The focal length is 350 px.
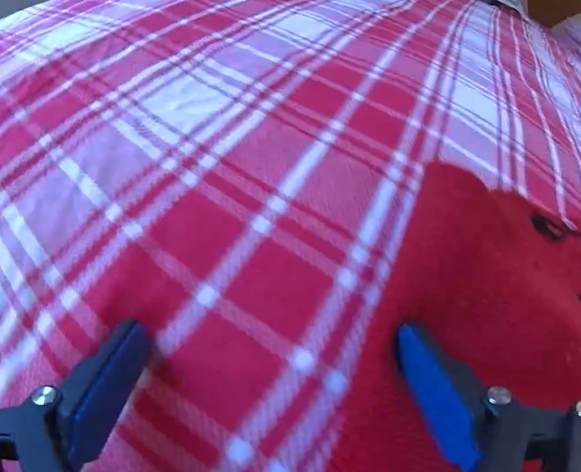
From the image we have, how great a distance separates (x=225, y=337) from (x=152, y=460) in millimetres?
48

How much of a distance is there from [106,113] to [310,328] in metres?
0.16

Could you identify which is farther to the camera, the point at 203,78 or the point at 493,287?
the point at 203,78

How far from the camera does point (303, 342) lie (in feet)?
0.38

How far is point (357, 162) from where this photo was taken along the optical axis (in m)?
0.17

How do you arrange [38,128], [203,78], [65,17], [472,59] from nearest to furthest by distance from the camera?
1. [38,128]
2. [203,78]
3. [65,17]
4. [472,59]

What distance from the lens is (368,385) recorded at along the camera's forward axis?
0.353ft

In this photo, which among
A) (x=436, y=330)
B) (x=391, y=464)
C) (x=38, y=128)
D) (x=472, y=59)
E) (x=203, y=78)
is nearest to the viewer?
(x=391, y=464)

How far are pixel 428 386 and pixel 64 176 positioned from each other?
16.9cm

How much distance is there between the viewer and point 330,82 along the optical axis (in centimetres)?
21.7

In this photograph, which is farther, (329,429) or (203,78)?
(203,78)

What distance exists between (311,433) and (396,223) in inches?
3.82

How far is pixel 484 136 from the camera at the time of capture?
8.32 inches

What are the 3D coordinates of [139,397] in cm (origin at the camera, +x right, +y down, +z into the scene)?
(-4.7, 5.1, 9.3)

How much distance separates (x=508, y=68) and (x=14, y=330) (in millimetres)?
546

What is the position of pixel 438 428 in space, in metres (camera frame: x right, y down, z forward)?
(0.040, 0.051, 0.077)

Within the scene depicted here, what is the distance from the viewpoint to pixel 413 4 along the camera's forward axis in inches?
17.78

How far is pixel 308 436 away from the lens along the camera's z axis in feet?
0.32

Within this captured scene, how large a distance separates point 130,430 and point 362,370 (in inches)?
3.10

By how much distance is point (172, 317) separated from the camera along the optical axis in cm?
11.1

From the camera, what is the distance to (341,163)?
171mm

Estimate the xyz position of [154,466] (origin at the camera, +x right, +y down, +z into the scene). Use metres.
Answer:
(-0.039, 0.070, 0.081)

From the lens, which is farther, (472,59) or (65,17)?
(472,59)
